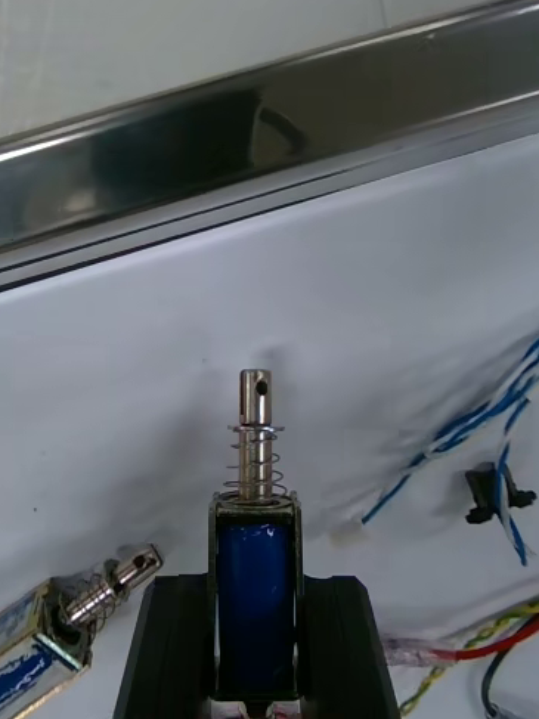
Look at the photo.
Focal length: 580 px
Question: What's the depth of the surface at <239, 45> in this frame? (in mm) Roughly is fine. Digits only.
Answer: 90

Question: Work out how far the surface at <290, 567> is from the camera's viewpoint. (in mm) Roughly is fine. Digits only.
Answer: 97

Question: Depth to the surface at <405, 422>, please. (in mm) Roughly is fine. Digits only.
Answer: 123

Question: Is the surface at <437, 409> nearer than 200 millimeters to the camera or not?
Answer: Yes

